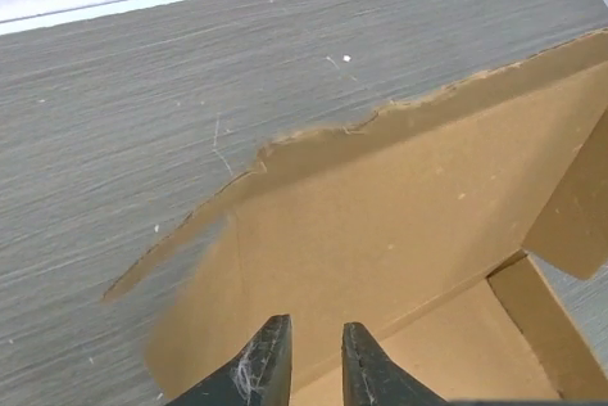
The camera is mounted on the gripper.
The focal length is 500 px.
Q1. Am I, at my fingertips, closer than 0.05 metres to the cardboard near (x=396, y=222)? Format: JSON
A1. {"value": false}

